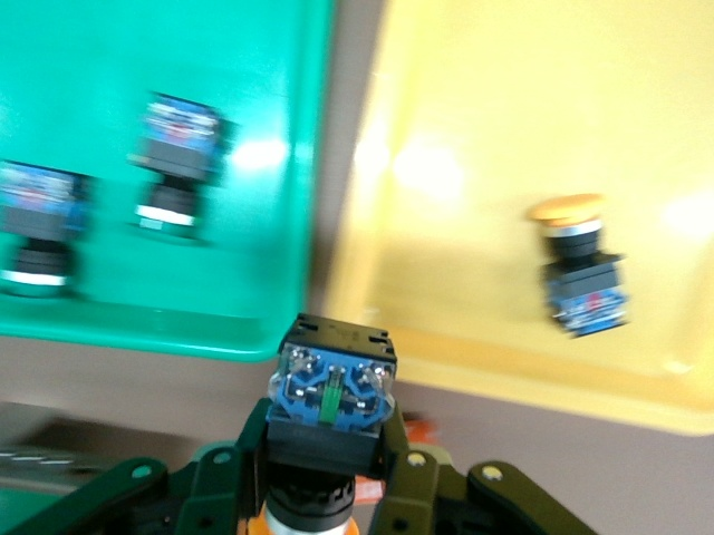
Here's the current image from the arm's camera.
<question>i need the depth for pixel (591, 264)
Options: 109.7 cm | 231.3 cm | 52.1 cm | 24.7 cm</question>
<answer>24.7 cm</answer>
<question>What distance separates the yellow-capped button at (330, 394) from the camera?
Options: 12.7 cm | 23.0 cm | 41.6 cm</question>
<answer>12.7 cm</answer>
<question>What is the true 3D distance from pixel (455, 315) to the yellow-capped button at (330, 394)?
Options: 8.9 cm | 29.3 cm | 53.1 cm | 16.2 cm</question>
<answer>16.2 cm</answer>
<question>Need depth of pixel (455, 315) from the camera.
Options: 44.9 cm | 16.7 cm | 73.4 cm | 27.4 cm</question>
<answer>27.4 cm</answer>
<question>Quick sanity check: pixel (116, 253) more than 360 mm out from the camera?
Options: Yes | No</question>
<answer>No</answer>
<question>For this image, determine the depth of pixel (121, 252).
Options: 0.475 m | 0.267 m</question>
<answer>0.267 m</answer>
